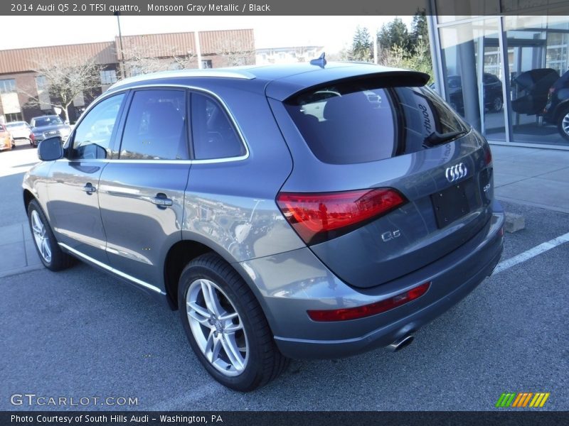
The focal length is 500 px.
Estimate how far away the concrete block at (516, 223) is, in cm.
512.9
